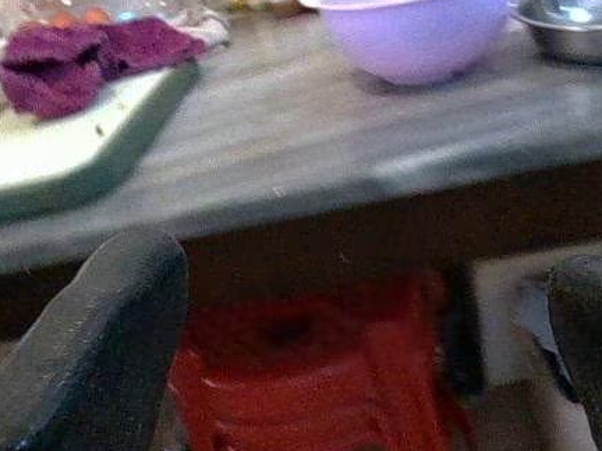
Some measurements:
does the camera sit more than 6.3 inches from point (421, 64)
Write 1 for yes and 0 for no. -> 1
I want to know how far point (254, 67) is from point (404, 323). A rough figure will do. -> approx. 12 inches
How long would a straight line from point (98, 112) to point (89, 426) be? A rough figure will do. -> approx. 18 inches
